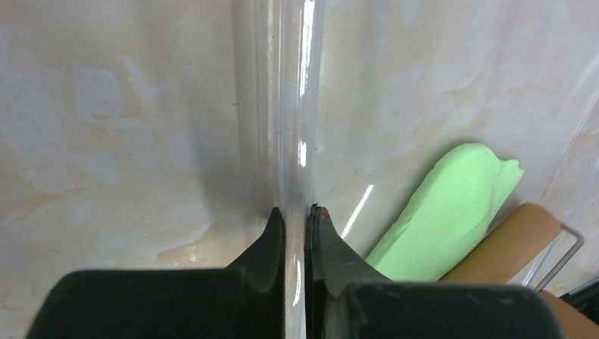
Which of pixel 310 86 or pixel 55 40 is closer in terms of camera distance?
pixel 55 40

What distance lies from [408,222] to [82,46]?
166 millimetres

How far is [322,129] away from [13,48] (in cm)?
10.2

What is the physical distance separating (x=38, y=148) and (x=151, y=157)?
0.03 m

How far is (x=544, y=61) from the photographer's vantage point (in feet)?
0.59

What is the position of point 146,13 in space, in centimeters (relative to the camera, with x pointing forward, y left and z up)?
(9.5, 4.4, 4.5)

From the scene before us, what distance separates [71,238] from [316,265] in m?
0.09

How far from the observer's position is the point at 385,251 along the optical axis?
0.615 ft

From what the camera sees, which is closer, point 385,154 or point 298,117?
point 298,117

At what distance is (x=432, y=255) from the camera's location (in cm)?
20.7

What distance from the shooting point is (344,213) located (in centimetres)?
17.1

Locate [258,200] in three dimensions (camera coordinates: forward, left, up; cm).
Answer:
(14.3, 1.8, -1.3)

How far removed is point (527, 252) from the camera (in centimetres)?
22.5

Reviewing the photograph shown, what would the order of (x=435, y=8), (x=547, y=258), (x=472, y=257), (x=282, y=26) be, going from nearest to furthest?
(x=282, y=26), (x=435, y=8), (x=472, y=257), (x=547, y=258)

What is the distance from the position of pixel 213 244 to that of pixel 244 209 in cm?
2.1

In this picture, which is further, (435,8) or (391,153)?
(391,153)

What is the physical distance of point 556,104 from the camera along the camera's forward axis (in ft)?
0.67

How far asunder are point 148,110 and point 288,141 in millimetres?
54

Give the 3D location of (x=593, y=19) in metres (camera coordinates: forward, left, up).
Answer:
(0.180, -0.164, 0.084)

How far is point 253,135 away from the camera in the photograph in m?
0.13

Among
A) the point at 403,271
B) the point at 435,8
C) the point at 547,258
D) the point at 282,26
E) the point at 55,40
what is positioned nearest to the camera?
the point at 55,40

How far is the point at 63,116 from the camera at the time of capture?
0.322ft

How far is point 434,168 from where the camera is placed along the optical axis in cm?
18.1
